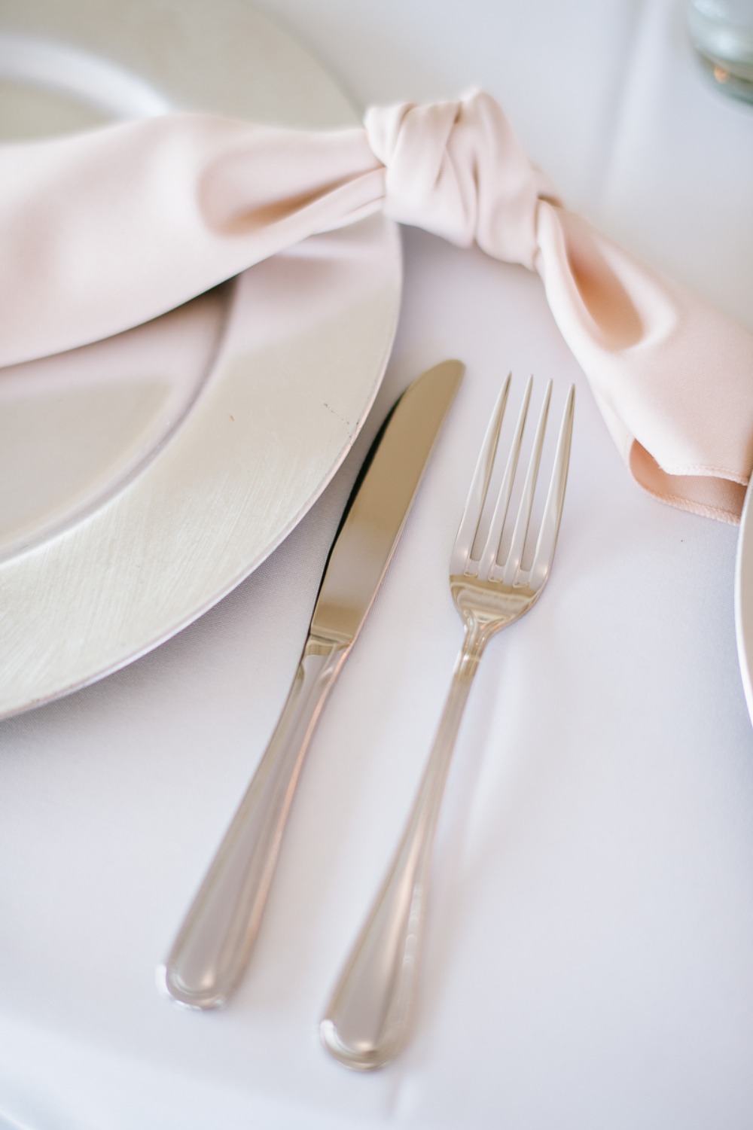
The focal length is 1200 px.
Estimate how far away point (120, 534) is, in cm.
33.7
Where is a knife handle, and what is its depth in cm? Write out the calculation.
Pixel: (248, 849)
Endpoints: (190, 1005), (329, 642)
Span in the image = √((329 - 190)² + (1005 - 642)²) = 389 px
True span ≈ 9.2 cm
Depth = focal length × true span / span in the image = 1200 × 9.2 / 389 = 28.4 cm
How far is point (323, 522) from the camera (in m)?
0.361
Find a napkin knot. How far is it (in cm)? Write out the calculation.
Pixel: (459, 174)
Endpoints: (373, 108), (536, 244)
Span in the image = √((536 - 373)² + (244 - 108)²) = 212 px
True span ≈ 7.1 cm
Depth = focal length × true span / span in the image = 1200 × 7.1 / 212 = 40.2 cm
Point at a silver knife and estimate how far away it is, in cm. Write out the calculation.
Pixel: (321, 663)
Endpoints: (190, 1007), (448, 360)
Span in the image = √((448 - 190)² + (1007 - 360)²) = 697 px
True span ≈ 18.3 cm
Depth = focal length × true span / span in the image = 1200 × 18.3 / 697 = 31.5 cm
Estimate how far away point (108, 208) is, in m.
0.406
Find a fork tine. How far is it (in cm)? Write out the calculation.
Pixel: (477, 491)
Endpoints: (457, 574), (509, 373)
Span in the image = √((509 - 457)² + (574 - 373)²) = 208 px
True span ≈ 6.2 cm
Depth = focal length × true span / span in the image = 1200 × 6.2 / 208 = 35.8 cm
